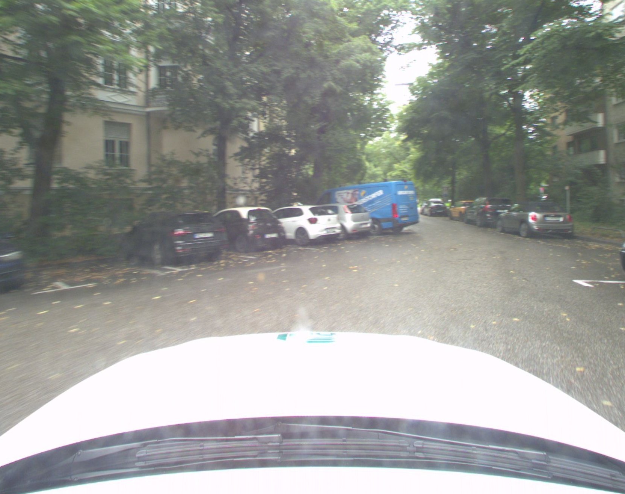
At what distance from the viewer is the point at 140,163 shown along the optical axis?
18340 millimetres

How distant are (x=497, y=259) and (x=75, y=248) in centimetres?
1243

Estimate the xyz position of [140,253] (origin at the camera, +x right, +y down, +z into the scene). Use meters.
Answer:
(-5.12, 0.15, 10.77)

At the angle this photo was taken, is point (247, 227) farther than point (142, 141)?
No

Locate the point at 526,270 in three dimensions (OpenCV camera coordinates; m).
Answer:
(4.49, 0.45, 8.00)

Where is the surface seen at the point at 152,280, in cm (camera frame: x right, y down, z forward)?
(-327, 65, 747)

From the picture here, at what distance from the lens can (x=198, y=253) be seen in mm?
9464

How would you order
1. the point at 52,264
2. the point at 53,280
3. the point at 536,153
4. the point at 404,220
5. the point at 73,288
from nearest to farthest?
the point at 73,288 < the point at 53,280 < the point at 52,264 < the point at 404,220 < the point at 536,153

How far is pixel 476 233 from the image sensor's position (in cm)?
1626

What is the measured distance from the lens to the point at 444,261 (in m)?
9.13

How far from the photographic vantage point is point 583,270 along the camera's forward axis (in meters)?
8.02

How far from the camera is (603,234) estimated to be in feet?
45.5

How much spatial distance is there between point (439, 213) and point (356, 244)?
78.4 ft

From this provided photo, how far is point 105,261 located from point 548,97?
57.5 ft

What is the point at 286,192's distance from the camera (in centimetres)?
1846

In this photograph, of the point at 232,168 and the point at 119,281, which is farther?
the point at 232,168

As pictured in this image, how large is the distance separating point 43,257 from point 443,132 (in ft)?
100

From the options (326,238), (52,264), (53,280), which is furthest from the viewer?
(326,238)

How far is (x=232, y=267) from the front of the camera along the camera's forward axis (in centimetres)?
865

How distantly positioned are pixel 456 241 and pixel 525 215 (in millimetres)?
3925

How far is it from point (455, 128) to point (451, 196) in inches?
516

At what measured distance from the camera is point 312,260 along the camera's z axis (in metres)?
9.31

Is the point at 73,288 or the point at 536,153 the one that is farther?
the point at 536,153
